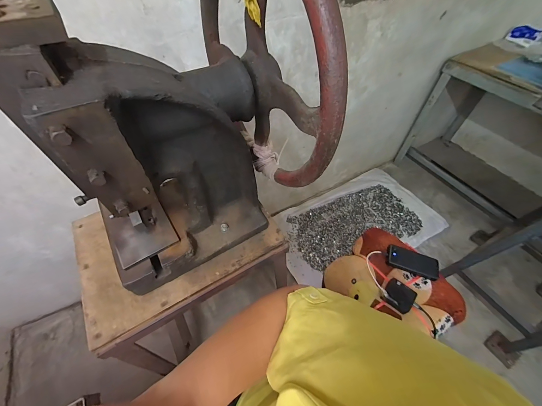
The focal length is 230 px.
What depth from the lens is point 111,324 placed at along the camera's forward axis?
41.3 cm

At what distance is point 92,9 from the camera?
474 millimetres

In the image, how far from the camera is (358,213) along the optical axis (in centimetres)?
141.3

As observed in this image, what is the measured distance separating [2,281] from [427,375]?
1.26 m

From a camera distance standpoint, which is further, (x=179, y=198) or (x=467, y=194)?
(x=467, y=194)

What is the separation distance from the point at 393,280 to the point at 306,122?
0.61 m

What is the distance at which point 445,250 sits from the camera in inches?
49.30

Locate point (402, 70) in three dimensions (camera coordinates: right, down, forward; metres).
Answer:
(0.608, -0.612, 1.057)

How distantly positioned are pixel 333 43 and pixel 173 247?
1.294 feet

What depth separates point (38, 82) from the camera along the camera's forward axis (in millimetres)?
218

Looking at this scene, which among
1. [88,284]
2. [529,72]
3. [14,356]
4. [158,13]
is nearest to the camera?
[88,284]

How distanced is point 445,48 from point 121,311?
159.1 cm

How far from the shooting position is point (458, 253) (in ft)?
4.06

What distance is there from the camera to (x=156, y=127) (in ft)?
1.06

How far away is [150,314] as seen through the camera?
420 millimetres

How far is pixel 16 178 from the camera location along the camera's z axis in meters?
0.63

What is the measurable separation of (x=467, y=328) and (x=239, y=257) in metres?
1.19

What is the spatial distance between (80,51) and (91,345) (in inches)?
17.48

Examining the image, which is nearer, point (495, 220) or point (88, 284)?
point (88, 284)

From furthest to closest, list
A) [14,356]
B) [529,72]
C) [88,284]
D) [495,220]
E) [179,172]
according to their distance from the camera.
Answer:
[495,220] > [529,72] > [14,356] > [88,284] > [179,172]

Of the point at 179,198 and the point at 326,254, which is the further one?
the point at 326,254

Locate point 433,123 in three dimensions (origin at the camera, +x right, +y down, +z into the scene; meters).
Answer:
(1.058, -0.515, 1.488)

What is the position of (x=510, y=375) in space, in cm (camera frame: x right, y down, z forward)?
(100.6, 72.8, 96.3)
